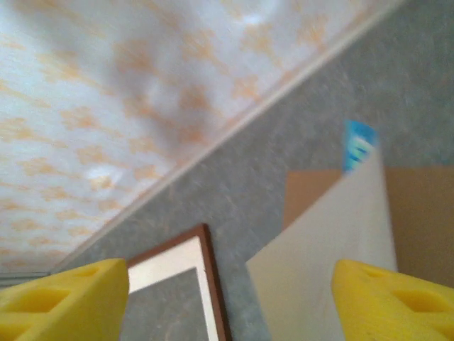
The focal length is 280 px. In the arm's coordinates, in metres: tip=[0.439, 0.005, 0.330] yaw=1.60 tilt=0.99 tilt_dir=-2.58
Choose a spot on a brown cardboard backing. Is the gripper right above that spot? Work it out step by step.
Brown cardboard backing: pixel (420, 192)
Spot straight below the gripper: (390, 269)
Error right in the picture ≈ 0.048 m
Error up in the picture ≈ 0.087 m
Picture right, in the arm's axes = (cos(yaw), sin(yaw)) = (cos(1.60), sin(1.60)) = (-0.029, 1.000)
Picture up, in the arm's axes = (-sin(yaw), cos(yaw)) = (-1.000, -0.029)
Move = error right × picture right + error up × picture up = 0.048 × (-0.029, 1.000) + 0.087 × (-1.000, -0.029) = (-0.088, 0.045) m
Target = tip + move = (0.439, 0.005) + (-0.088, 0.045) = (0.351, 0.050) m
Length of the move = √((-0.088)² + 0.045²) = 0.099 m
Lined up (within 0.02 m)? 0.099 ≥ 0.02, so no
